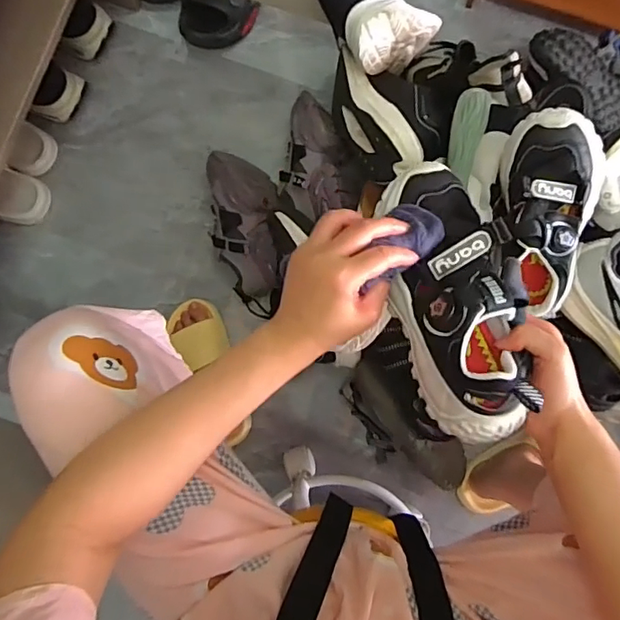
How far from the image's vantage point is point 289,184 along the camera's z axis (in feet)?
2.598

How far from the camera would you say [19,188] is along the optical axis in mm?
810

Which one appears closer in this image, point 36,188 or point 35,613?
point 35,613

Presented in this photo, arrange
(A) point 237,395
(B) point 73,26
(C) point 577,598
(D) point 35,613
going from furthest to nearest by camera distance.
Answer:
(B) point 73,26, (C) point 577,598, (A) point 237,395, (D) point 35,613

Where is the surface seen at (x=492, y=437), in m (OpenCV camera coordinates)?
(0.144, 0.101, 0.390)

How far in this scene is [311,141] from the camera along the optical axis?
0.766 metres

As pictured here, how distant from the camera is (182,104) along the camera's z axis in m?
0.882

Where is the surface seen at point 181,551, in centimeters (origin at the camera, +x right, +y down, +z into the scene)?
(-11.5, 21.5, 43.9)

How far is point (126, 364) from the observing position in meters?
0.412

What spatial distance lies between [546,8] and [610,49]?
17.0 centimetres

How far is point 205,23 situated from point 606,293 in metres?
0.758

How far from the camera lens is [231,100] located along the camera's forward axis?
0.861 metres

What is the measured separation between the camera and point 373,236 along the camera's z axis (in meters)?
0.377

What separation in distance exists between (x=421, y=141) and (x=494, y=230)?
30.9 centimetres

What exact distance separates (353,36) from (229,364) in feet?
1.548

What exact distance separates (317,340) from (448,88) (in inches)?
21.35

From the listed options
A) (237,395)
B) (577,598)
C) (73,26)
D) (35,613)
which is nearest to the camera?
(35,613)

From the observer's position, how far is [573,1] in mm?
865

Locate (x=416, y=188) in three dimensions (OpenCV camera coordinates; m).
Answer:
(0.091, -0.104, 0.421)

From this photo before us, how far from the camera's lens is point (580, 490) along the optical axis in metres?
0.382

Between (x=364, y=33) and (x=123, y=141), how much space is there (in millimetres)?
478

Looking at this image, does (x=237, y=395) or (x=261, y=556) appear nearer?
(x=237, y=395)

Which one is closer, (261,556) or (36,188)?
(261,556)
